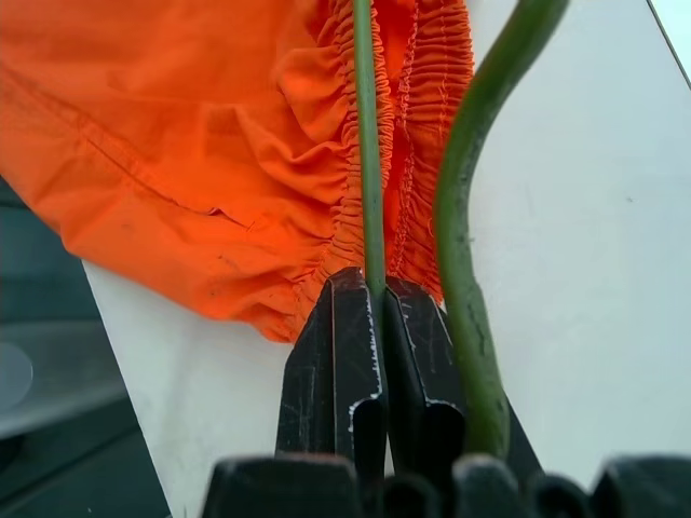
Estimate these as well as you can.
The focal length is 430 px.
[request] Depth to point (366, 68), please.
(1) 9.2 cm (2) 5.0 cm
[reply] 1
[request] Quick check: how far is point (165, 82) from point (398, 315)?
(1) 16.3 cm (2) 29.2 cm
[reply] 1
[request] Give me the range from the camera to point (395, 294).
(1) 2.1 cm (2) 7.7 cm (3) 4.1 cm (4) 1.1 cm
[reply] 2
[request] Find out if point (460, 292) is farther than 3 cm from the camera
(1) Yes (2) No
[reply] 1
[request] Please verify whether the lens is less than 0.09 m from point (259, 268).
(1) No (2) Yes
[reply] 1
